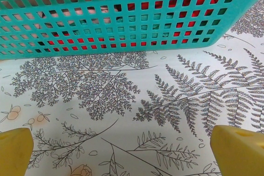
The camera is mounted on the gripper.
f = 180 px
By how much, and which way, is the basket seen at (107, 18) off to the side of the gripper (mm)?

Left by 11 mm

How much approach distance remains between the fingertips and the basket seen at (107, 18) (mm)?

84 mm

